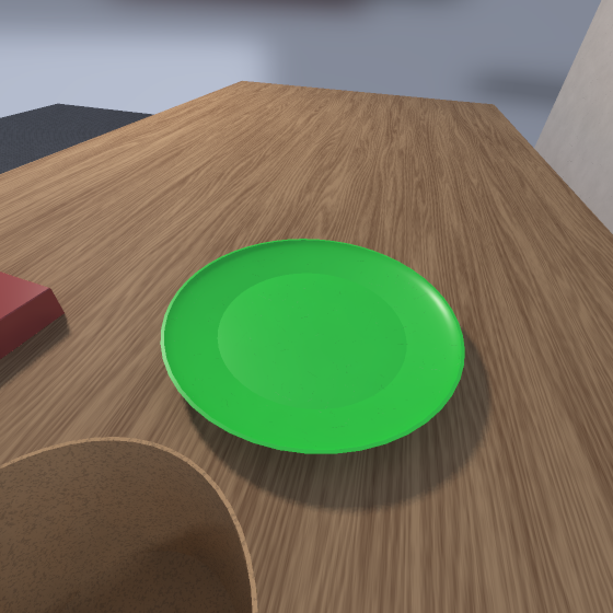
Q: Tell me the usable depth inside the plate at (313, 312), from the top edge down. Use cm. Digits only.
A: 2
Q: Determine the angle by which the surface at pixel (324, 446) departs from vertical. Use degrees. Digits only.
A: 56
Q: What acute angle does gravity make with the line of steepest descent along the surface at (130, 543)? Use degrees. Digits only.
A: 12
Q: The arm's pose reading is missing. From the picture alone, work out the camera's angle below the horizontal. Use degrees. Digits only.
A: 41
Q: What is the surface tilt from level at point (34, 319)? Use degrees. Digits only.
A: 90
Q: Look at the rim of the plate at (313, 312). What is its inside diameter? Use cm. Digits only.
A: 25
